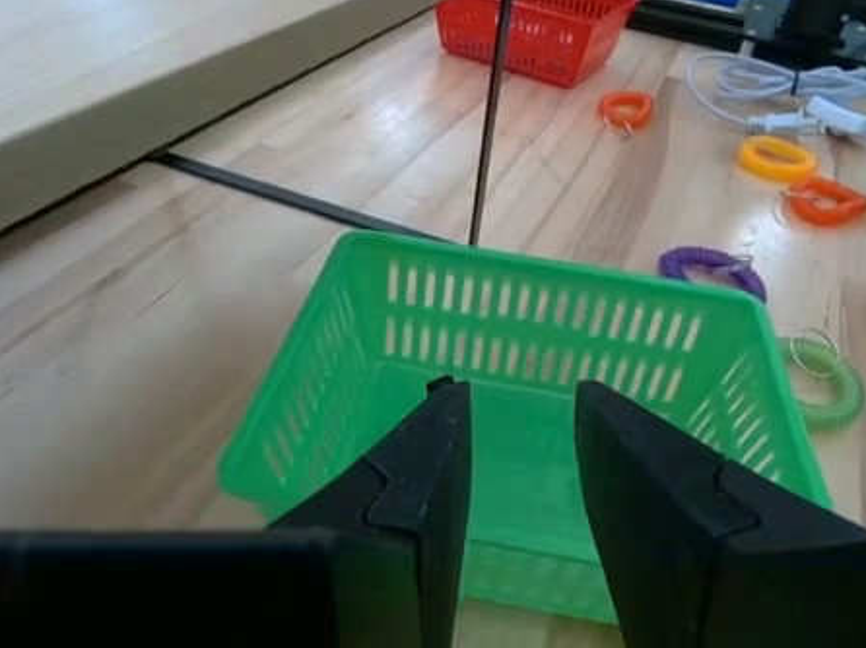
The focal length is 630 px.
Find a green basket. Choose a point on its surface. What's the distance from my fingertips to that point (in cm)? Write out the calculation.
Where the fingertips would meet: at (527, 414), depth ≈ 11.0 cm
Green basket: at (428, 309), depth ≈ 24.3 cm
Ahead = object depth - fingertip depth = 24.3 - 11.0 = 13.3 cm
Right of the fingertips ≈ -2.6 cm
Down from the fingertips ≈ -1.7 cm
Distance = √(ahead² + right² + down²) = √(13.3² + (-2.6)² + (-1.7)²) = 13.7 cm
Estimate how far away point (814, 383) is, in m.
0.28
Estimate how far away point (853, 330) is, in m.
0.31
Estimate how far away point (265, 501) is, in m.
0.16
